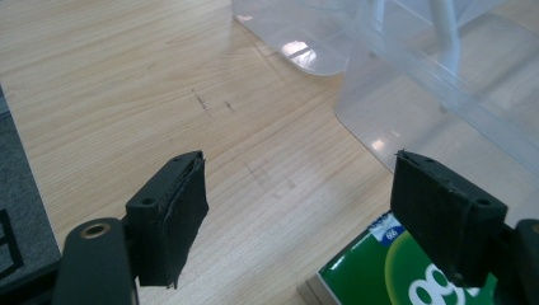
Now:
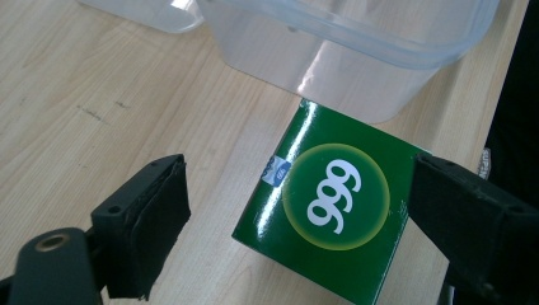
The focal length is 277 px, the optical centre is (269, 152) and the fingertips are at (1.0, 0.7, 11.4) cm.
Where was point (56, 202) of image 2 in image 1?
[130, 157]
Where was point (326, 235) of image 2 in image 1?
out of view
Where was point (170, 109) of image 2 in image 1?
[270, 130]
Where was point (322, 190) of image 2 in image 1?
[432, 273]
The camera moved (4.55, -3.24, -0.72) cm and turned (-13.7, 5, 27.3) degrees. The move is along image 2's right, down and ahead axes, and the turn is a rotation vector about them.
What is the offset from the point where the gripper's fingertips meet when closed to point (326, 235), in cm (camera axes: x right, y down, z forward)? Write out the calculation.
In image 1: out of view, so can't triangulate
Depth ≈ 13.8 cm
Right of the camera = (x - centre x) · depth / focal length = (326 - 269) · 13.8 / 277 = 2.8 cm
Down from the camera = (y - centre y) · depth / focal length = (235 - 152) · 13.8 / 277 = 4.1 cm
From the fingertips = (right, down, depth) - fingertips = (2.8, 4.1, 13.8) - (1.0, 0.7, 11.4) = (1.8, 3.4, 2.4) cm
Would closing now pinch that exact spot? no
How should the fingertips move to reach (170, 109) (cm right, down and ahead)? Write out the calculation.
In image 1: (270, 130)
Lens distortion: small
With the camera's turn undone = (270, 130) rotated by (13.7, -5, -27.3) degrees = (219, 71)
Shift in x = 219 - 170 = 49 px
Pixels from centre = 219 - 269 = -50 px
Depth = (focal length · move right - pixels from centre · move ahead) / shift = (277 · 4.55 - (-50) · (-0.72)) / 49 = (1260.35 - 36) / 49 = 1224.35 / 49 = 25.0 cm
Right of the camera = (x - centre x) · depth / focal length = (170 - 269) · 25.0 / 277 = -8.9 cm
Down from the camera = (y - centre y) · depth / focal length = (109 - 152) · 25.0 / 277 = -3.9 cm
From the fingertips = (right, down, depth) - fingertips = (-8.9, -3.9, 25.0) - (1.0, 0.7, 11.4) = (-9.9, -4.6, 13.6) cm
Would closing now pinch that exact spot? no
